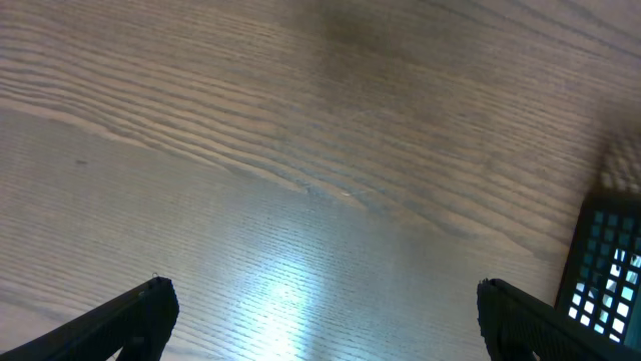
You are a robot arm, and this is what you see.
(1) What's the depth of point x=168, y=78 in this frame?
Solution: approx. 12.1 inches
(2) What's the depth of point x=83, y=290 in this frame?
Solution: approx. 12.7 inches
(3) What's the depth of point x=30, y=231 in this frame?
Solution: approx. 12.7 inches
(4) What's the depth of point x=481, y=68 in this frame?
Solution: approx. 11.6 inches
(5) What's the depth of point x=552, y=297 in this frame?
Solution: approx. 12.0 inches
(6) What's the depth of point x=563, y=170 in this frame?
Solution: approx. 11.7 inches
